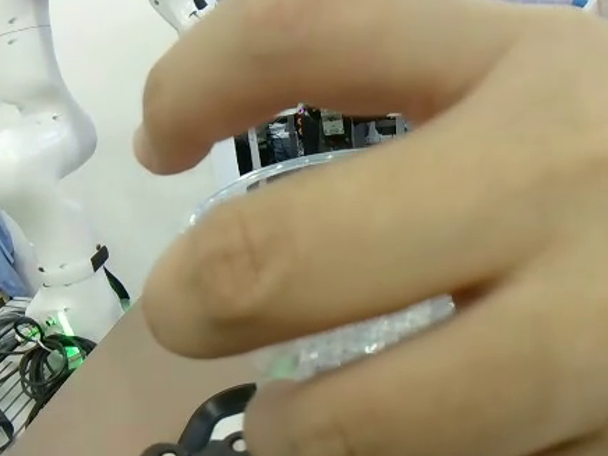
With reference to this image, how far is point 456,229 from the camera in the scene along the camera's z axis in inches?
2.42

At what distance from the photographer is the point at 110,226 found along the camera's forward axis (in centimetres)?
208.3

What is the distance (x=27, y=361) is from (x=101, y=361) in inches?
10.02

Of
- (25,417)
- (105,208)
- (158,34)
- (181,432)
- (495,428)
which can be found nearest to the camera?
(495,428)

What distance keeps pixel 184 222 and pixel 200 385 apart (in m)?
1.584

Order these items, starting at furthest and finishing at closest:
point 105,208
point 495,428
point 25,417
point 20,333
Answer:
point 105,208 → point 20,333 → point 25,417 → point 495,428

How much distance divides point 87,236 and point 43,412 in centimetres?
36.3

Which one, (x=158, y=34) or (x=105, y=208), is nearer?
(x=158, y=34)

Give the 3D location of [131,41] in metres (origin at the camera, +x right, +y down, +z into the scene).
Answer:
(-0.656, -0.694, 1.753)

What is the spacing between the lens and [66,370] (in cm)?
72.9

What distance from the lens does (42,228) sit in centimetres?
72.5

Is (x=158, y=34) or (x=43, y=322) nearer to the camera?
(x=43, y=322)

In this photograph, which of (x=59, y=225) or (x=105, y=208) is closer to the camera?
(x=59, y=225)

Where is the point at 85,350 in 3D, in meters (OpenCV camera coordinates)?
(-0.357, 0.199, 0.762)

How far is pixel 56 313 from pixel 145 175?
1.267 meters

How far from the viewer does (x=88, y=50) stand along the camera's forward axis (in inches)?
70.24

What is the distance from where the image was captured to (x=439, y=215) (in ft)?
0.202

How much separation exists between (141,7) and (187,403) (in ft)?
5.374

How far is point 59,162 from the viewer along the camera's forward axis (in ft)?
2.371

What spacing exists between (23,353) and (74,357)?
9.3 cm

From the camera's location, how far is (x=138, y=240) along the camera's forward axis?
2.094 m

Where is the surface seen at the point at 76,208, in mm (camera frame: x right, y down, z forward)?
(-369, -30, 766)

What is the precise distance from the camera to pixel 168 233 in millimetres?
2064
